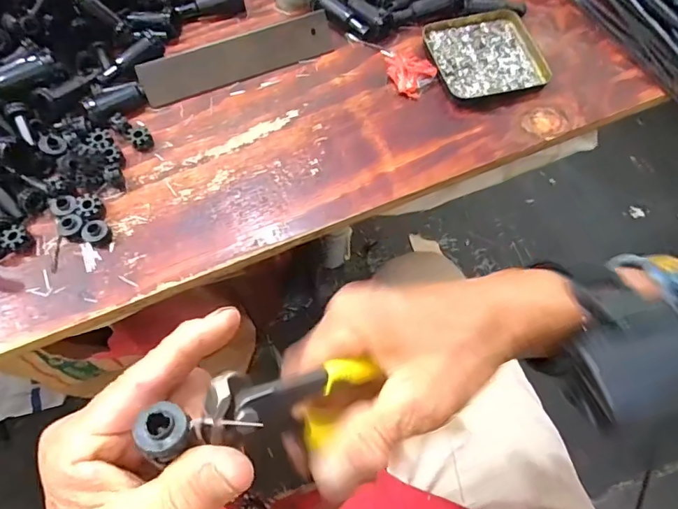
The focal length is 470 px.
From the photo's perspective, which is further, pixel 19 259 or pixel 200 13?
pixel 200 13

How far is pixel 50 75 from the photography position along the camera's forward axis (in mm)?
383

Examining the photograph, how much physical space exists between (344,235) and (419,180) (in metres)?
0.667

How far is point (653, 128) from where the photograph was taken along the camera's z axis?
107.7 centimetres

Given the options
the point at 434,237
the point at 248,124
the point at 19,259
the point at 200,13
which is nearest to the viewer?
the point at 19,259

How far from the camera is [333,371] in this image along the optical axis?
8.34 inches

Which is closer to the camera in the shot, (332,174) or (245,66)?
(332,174)

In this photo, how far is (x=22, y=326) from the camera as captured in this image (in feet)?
1.067

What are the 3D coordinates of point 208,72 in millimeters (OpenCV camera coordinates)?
(-117, -163, 418)

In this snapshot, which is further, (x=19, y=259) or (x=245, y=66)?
(x=245, y=66)

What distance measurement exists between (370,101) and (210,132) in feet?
0.468

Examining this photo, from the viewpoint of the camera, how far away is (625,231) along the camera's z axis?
46.13 inches

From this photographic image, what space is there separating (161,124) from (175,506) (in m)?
0.325

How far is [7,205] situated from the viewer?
0.356 metres

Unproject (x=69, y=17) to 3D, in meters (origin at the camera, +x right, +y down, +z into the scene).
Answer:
(-0.239, -0.210, 0.412)

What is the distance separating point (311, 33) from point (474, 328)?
338mm

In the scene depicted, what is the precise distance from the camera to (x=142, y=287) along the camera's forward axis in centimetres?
34.2

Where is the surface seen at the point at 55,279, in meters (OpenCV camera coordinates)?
(-0.209, 0.018, 0.343)

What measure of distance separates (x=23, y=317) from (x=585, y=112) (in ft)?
1.577

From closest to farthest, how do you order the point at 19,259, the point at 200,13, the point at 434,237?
the point at 19,259 < the point at 200,13 < the point at 434,237

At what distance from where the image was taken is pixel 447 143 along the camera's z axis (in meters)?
0.396

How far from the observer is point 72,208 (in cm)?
35.6

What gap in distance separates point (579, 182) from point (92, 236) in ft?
3.866
